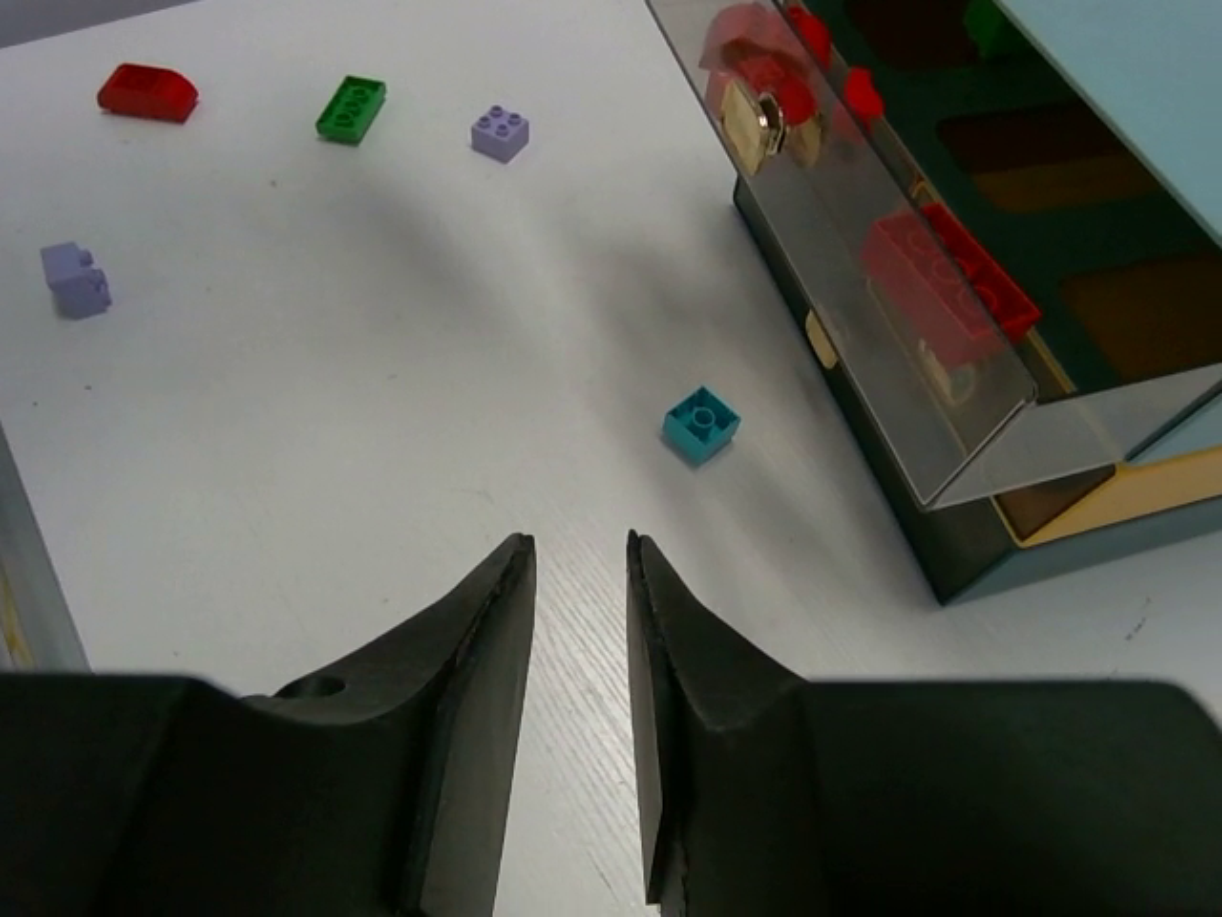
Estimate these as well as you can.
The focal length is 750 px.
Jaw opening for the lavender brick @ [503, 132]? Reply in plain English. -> Maybe 3.9 centimetres.
